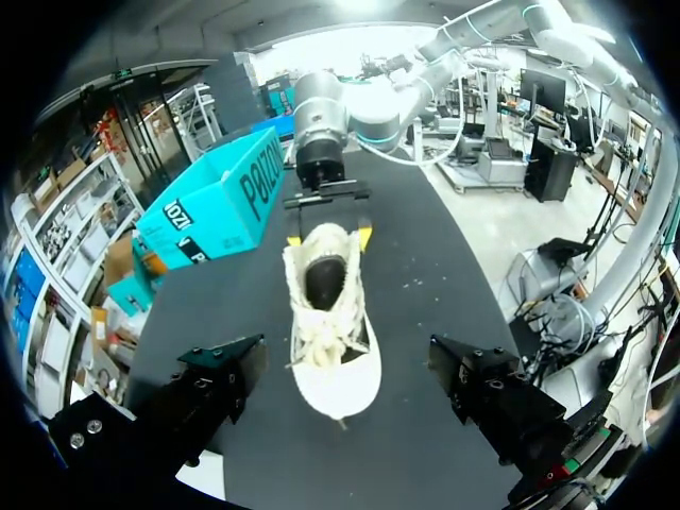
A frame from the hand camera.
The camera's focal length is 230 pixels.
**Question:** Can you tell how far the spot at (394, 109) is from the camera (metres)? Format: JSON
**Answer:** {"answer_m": 0.346}

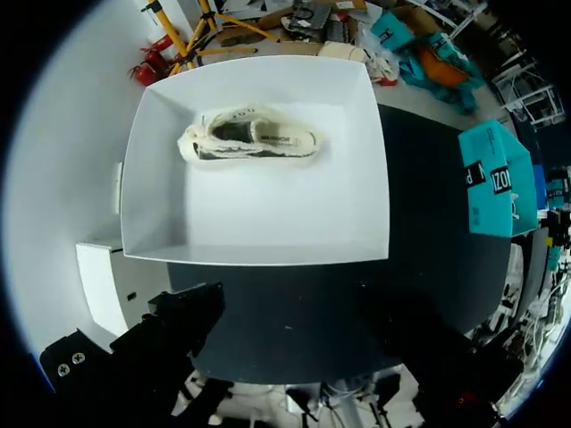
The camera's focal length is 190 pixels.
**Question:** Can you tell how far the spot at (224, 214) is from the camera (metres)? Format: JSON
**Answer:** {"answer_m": 0.339}

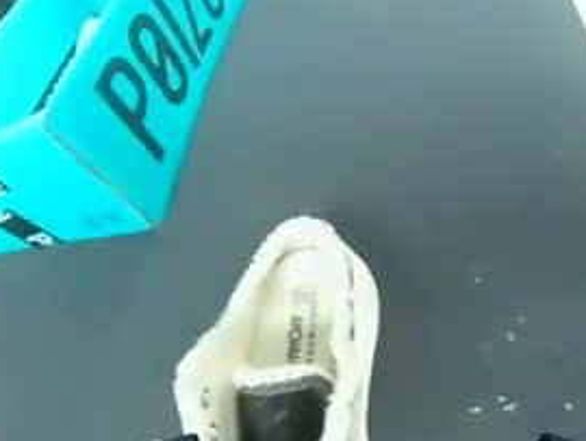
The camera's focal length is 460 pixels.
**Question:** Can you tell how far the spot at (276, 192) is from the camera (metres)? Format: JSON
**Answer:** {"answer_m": 0.367}

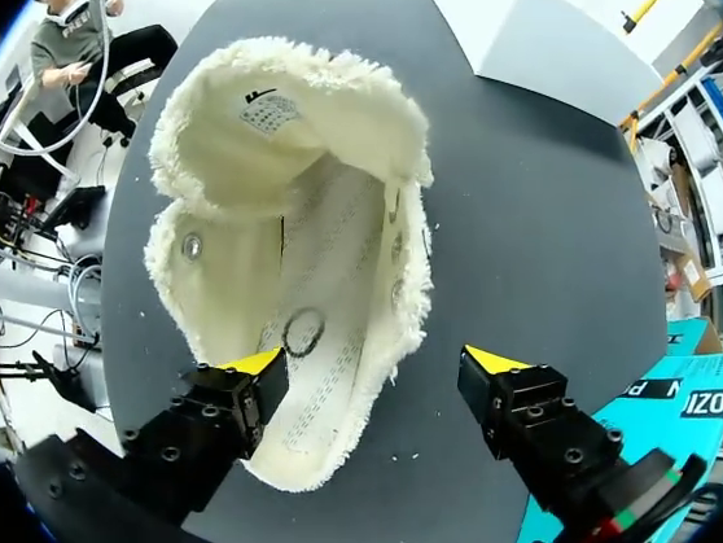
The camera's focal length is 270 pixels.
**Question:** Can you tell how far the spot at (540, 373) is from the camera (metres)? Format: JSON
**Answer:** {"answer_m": 0.073}

